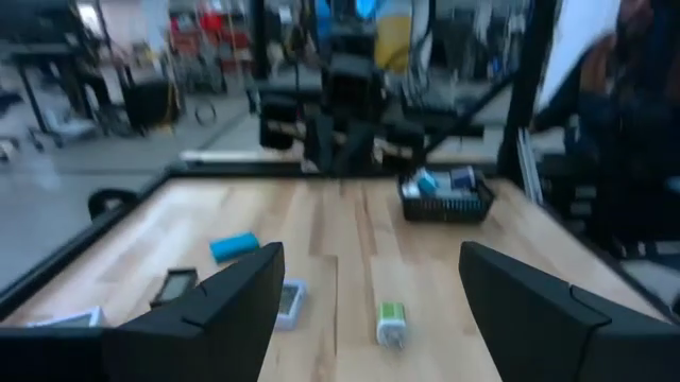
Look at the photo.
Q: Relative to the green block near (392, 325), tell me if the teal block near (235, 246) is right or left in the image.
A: Left
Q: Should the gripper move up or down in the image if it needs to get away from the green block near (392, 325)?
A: Up
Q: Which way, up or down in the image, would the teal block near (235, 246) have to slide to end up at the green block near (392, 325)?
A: Down
